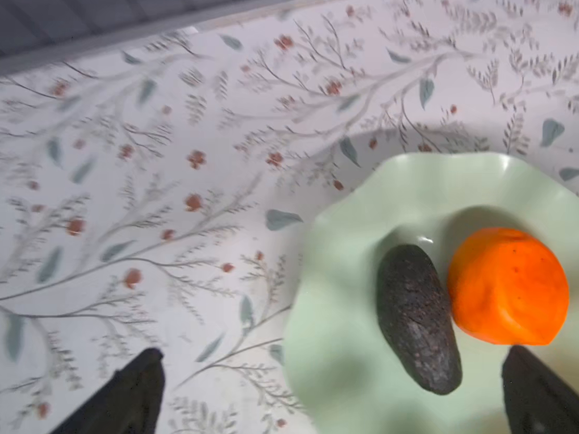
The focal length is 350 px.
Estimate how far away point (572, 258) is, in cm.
24.3
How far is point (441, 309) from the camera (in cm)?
23.2
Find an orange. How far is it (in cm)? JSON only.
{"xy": [506, 282], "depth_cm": 21.5}
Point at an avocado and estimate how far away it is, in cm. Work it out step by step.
Location: (413, 302)
Opposite edges: (380, 327), (450, 314)
Span in the image = sqrt((450 - 380)^2 + (327 - 314)^2) = 71 px
True span: about 4.7 cm
Depth = focal length * true span / span in the image = 350 * 4.7 / 71 = 23.2 cm
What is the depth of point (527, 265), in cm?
22.1
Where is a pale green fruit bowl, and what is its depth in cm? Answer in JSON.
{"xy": [392, 430], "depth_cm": 23.4}
